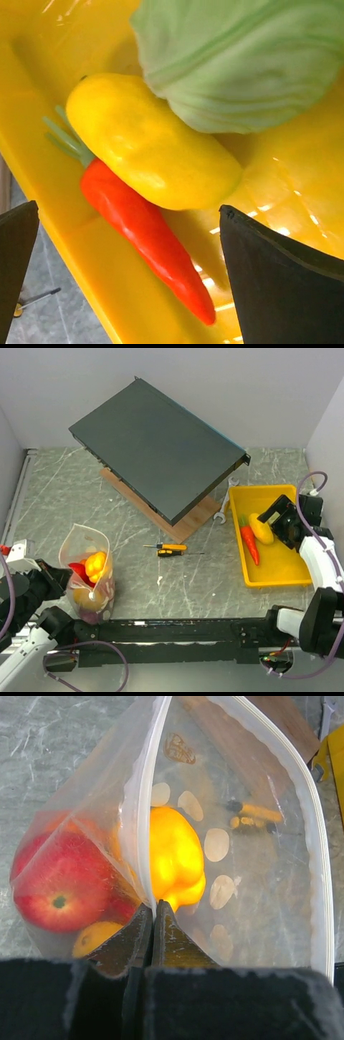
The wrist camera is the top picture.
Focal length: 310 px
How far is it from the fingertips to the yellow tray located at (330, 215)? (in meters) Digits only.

0.132

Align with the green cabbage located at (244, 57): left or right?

right

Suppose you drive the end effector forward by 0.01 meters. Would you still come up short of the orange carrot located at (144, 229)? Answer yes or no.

Yes.

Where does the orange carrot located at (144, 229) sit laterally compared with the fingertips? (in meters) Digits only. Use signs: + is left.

-0.009

